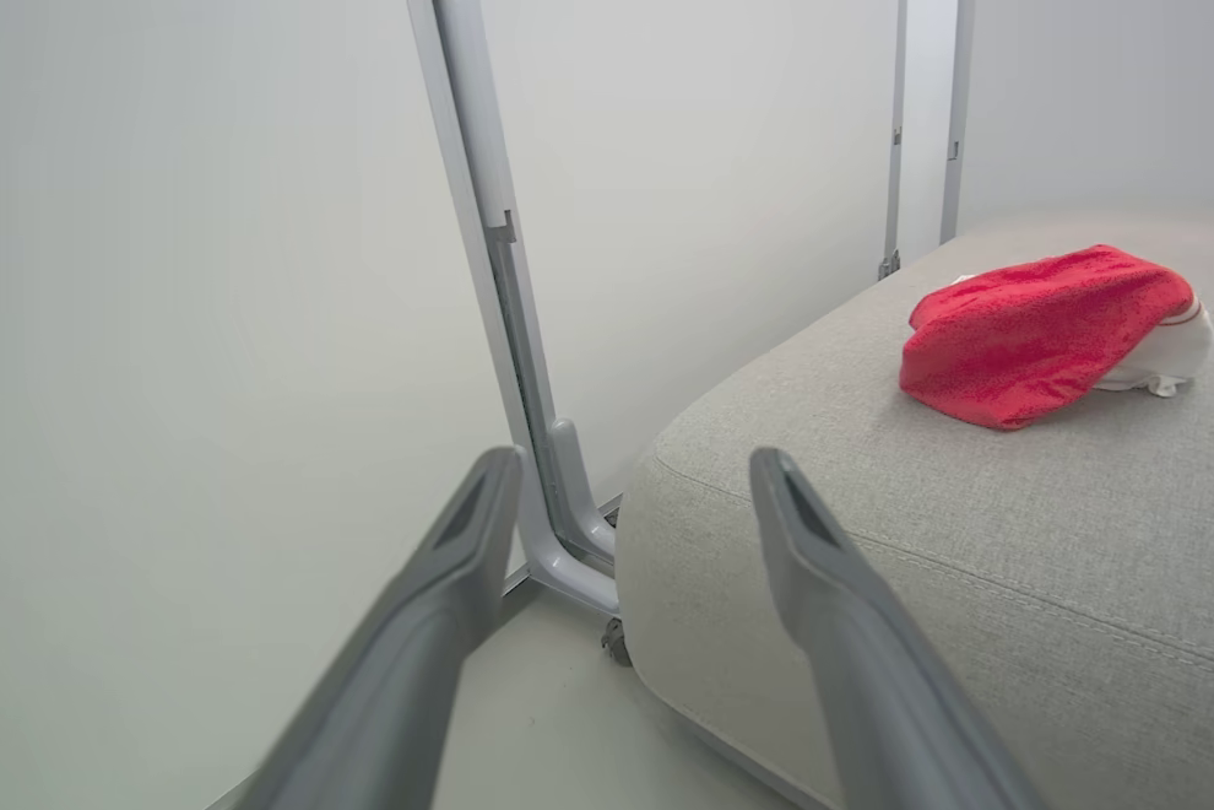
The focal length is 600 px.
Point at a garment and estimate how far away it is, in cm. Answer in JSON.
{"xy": [1030, 329], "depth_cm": 36.0}
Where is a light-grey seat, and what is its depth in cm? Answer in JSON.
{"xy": [1156, 560], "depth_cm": 28.3}
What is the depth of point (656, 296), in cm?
86.3
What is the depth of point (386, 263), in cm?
55.6
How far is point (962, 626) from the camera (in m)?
0.311
